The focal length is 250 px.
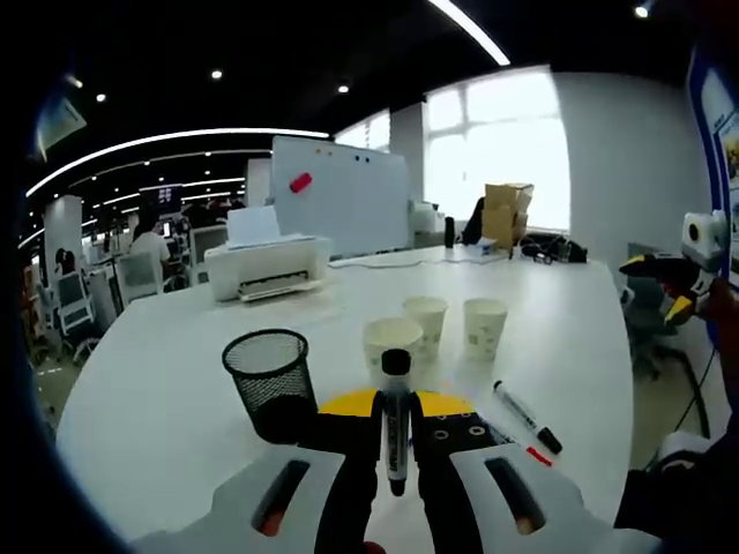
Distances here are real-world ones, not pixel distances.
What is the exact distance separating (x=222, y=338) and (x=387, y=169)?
1.284 meters

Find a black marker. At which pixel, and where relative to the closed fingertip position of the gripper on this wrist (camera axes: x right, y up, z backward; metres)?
(528,416), offset (0.156, -0.104, -0.084)

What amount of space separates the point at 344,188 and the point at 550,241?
1.236m

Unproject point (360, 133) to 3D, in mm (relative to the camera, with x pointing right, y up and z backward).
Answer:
(-523, 2524, -3698)

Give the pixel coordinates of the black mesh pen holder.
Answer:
(270,383)

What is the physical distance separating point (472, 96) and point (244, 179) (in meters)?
4.973

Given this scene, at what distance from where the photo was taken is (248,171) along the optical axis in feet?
14.566

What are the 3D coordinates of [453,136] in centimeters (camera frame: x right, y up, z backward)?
(73.4, 165.8, -245.4)

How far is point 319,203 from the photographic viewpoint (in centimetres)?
111.4

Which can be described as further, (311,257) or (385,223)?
(385,223)

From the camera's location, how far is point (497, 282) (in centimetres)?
78.3

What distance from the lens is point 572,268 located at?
39.18 inches

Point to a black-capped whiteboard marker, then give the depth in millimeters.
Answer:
[395, 425], 111 millimeters

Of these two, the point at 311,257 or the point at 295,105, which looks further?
the point at 295,105

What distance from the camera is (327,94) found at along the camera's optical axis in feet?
9.190

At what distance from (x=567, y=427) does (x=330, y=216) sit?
1209 millimetres

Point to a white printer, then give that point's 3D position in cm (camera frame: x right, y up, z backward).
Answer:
[265,252], at (-37.3, 7.6, -65.1)

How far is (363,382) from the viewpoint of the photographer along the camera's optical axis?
0.307 metres

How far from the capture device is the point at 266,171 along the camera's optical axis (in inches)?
184.27

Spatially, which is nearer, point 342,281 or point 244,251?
point 244,251

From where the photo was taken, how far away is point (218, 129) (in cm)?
254.1
